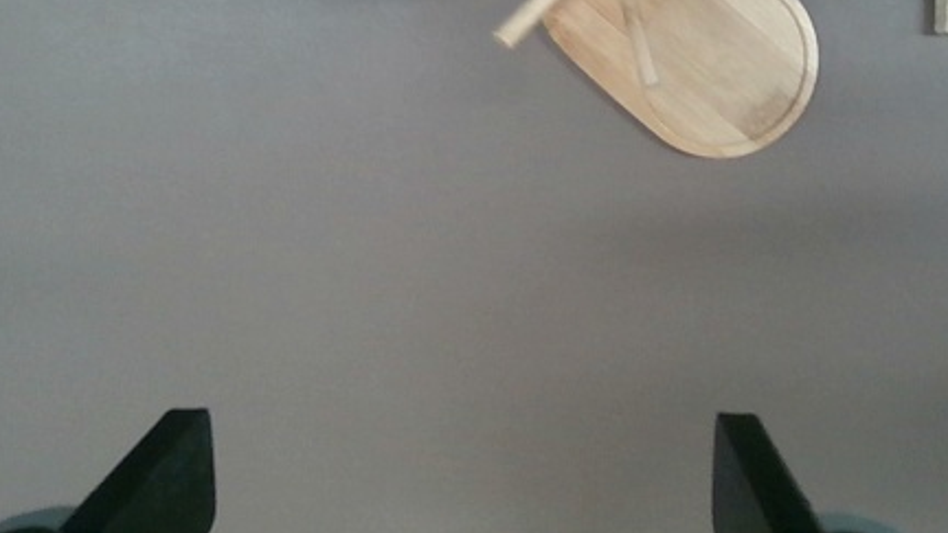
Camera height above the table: 60.9 cm.
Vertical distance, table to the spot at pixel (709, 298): 0.0 cm.
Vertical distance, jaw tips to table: 45.2 cm.
